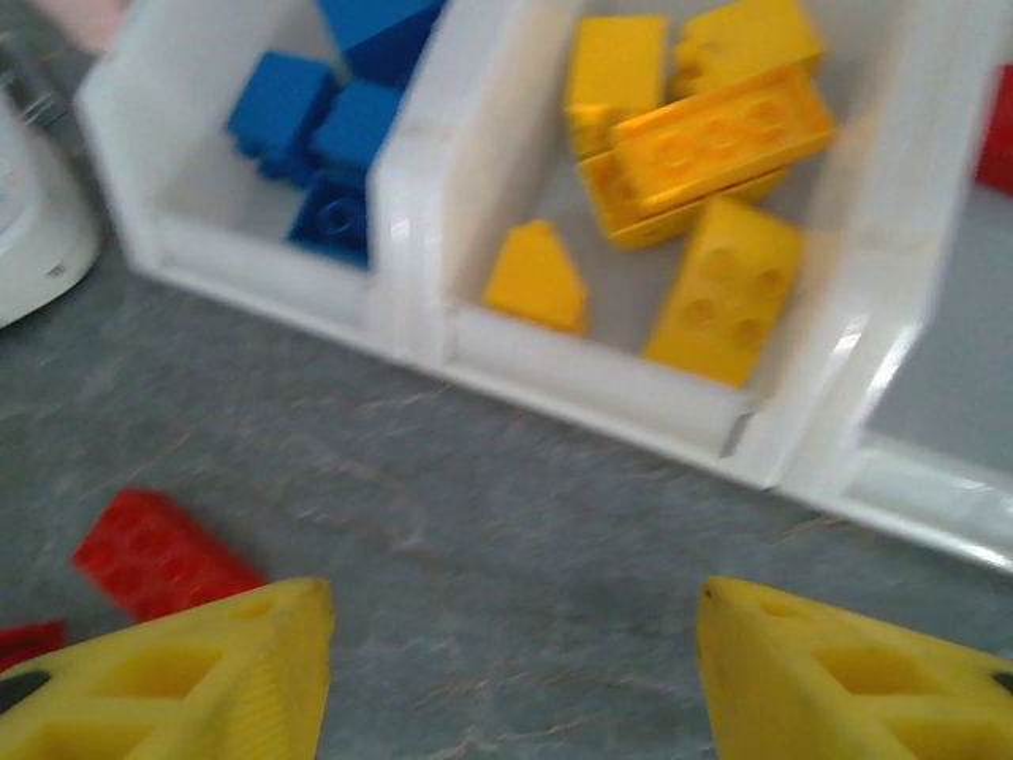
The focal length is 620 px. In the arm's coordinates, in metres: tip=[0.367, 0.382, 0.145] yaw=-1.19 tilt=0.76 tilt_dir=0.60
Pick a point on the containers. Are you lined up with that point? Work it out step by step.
Containers: at (417, 222)
Where the gripper would land if lowered vertically: (585, 578)
Offset right in the image ~ -0.038 m
Offset up in the image ~ 0.097 m
Image right, in the arm's axes = (cos(yaw), sin(yaw)) = (cos(-1.19), sin(-1.19)) = (0.372, -0.928)
Image up, in the arm's axes = (-sin(yaw), cos(yaw)) = (0.928, 0.372)
Move = offset right * image right + offset up * image up = -0.038 * (0.372, -0.928) + 0.097 * (0.928, 0.372) = (0.076, 0.071) m
Target = tip + move = (0.367, 0.382) + (0.076, 0.071) = (0.443, 0.453) m
Distance to move = sqrt(0.076**2 + 0.071**2) = 0.104 m
Lined up (within 0.02 m)? 0.104 >= 0.02, so no
